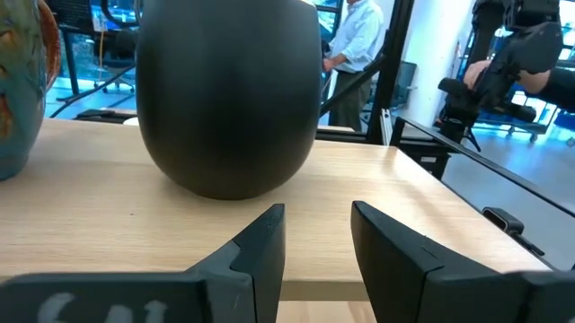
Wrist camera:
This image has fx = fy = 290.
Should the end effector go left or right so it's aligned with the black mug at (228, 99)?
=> left
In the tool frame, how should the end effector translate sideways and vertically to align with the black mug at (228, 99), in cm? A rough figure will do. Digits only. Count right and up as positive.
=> -4, 4
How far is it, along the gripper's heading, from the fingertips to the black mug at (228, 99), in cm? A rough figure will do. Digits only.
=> 4
